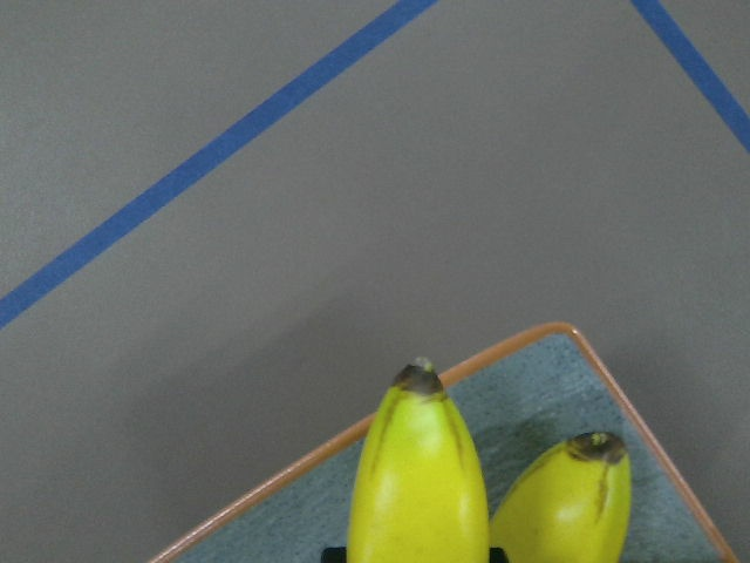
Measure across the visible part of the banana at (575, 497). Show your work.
Actual size ~ 3.5 cm
Edges: (505, 497), (629, 497)
Apparent size = 629 - 505 = 124 px
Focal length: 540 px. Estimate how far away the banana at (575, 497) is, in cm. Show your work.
Depth = focal length * actual size / apparent size = 540 * 3.5 / 124 = 15.2 cm
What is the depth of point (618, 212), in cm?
23.7
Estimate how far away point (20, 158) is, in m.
0.238
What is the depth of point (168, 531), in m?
0.233
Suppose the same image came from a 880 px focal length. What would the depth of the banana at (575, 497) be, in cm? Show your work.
Depth = focal length * actual size / apparent size = 880 * 3.5 / 124 = 24.8 cm
